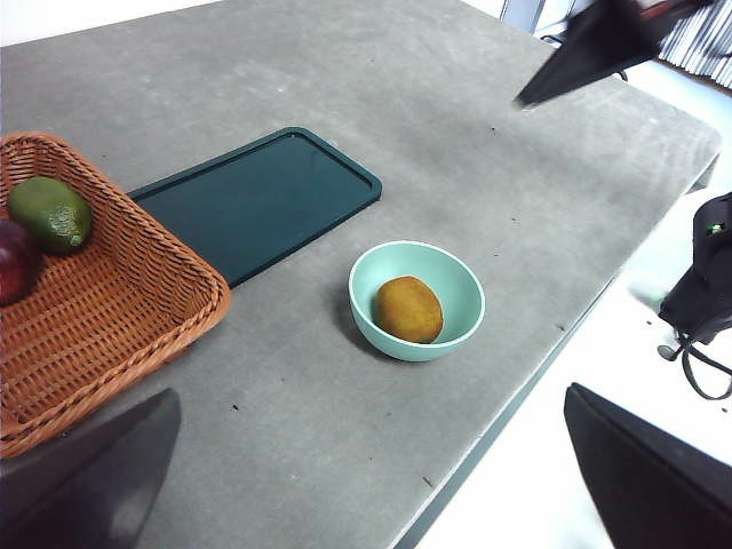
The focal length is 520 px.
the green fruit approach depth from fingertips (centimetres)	31.9
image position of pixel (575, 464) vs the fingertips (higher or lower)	lower
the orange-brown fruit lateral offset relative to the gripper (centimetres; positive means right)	+2.9
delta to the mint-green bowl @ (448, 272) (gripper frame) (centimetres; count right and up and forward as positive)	[+6.9, -9.9, +35.6]
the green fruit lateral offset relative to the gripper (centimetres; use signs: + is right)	-27.1
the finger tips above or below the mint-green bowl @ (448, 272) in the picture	below
